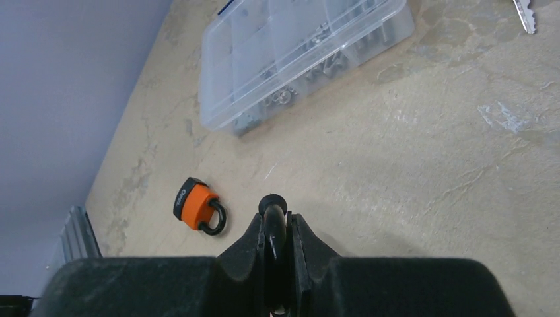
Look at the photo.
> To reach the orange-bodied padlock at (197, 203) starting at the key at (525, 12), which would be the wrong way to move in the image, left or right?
right
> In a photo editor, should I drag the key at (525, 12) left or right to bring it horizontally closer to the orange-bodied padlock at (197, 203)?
left
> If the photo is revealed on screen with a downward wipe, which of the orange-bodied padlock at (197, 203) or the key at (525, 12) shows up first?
the key
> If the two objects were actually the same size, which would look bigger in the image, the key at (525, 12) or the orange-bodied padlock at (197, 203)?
the key
